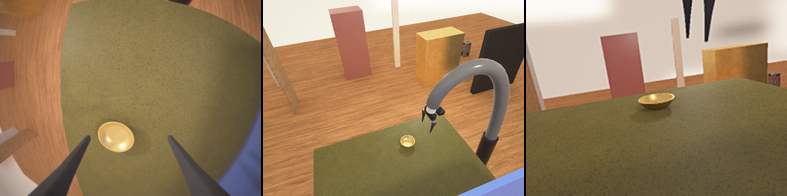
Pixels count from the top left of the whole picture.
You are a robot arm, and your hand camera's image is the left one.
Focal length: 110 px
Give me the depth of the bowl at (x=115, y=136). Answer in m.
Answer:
approximately 0.277 m
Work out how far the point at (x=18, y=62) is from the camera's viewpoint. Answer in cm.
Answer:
approximately 115.2 cm
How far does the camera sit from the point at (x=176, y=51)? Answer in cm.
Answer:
approximately 21.0 cm
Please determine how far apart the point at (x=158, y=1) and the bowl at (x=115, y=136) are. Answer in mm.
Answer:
approximately 343 mm
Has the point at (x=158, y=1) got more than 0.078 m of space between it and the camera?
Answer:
yes
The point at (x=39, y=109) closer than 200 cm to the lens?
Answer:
yes
